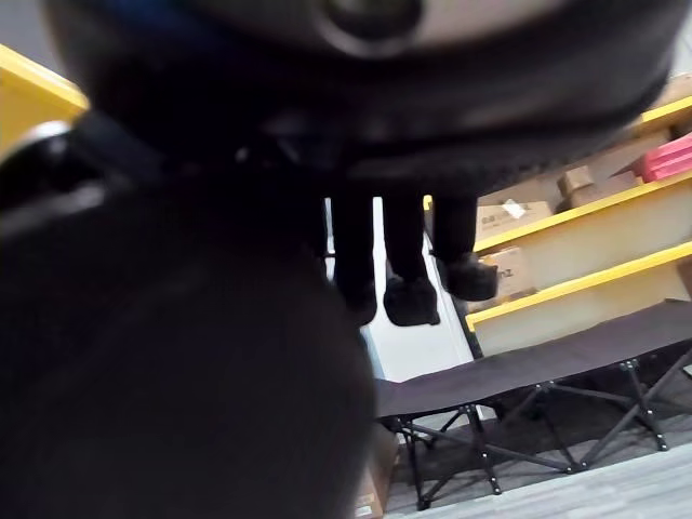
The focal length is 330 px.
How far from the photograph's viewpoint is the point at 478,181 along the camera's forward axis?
65mm

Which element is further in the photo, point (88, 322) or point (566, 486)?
point (566, 486)

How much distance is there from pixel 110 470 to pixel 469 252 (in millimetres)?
104

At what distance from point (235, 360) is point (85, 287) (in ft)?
0.077

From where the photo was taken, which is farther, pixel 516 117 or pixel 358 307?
pixel 358 307

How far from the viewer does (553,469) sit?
4.321ft

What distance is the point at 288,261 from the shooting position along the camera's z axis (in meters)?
0.062

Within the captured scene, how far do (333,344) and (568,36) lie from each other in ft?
0.201

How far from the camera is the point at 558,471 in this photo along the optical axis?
129.6 centimetres

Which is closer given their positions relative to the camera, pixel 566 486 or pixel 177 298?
pixel 177 298

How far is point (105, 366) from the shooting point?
0.144 feet

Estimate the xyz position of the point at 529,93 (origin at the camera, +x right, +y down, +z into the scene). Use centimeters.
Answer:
(2.7, -2.7, 4.9)

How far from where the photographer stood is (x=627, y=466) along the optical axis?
1188 millimetres

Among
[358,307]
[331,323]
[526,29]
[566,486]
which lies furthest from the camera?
[566,486]

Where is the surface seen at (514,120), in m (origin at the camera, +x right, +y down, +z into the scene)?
(0.026, -0.024, 0.053)

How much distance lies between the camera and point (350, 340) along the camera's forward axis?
69mm

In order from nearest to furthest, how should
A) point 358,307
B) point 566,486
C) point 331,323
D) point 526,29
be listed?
1. point 526,29
2. point 331,323
3. point 358,307
4. point 566,486

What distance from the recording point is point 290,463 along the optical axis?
56 mm

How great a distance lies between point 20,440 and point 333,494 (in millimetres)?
49

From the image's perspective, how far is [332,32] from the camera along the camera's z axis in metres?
0.043

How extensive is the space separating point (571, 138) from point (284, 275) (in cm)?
5.7

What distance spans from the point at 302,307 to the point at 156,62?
4.4 cm

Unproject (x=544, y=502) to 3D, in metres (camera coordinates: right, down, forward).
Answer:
(0.686, 0.835, 1.167)
